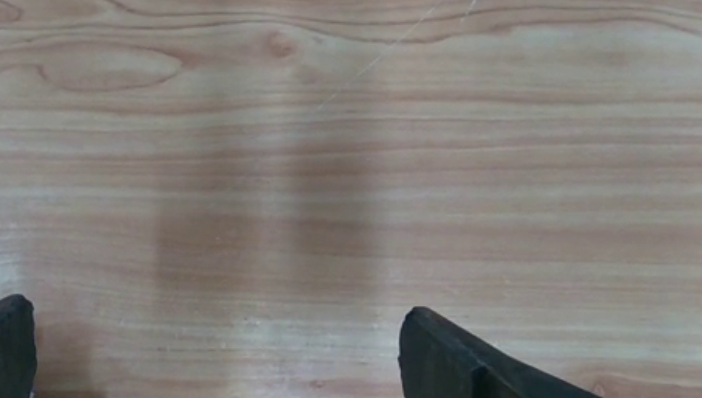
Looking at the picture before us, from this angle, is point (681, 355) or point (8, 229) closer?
point (8, 229)

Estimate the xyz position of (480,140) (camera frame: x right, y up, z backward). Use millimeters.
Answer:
(41, 19, -228)

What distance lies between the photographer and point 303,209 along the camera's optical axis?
0.711 feet

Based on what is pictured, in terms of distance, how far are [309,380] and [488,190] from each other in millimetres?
86

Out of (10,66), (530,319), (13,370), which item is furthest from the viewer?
(530,319)

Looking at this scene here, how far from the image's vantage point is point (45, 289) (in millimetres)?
201

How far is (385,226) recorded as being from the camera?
0.731ft

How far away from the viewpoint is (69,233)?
0.201 metres

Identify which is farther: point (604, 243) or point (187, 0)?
point (604, 243)

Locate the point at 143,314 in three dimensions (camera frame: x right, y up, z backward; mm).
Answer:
(-67, -38, -208)

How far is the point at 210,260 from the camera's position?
21.1 cm

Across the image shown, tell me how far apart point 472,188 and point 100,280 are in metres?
0.125

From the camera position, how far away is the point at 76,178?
0.201 m

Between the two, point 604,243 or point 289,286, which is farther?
point 604,243

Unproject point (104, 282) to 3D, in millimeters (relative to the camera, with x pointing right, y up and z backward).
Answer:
(-79, -27, -205)

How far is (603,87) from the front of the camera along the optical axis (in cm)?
23.5

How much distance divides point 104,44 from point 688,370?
0.741 ft

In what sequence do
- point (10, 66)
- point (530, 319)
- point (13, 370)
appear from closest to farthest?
point (13, 370)
point (10, 66)
point (530, 319)

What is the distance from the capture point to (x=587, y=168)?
0.236 meters

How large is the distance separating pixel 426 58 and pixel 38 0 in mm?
123

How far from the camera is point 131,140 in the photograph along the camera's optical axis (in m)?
0.204

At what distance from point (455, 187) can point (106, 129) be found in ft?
0.375
